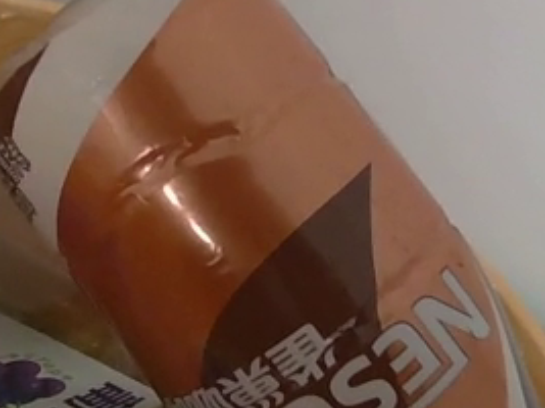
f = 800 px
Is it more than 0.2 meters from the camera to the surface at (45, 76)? no
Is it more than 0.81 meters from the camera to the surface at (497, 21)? no
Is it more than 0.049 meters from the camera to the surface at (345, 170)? yes
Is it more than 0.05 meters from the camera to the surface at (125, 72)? yes
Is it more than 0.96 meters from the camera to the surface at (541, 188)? no
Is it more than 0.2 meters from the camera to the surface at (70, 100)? no
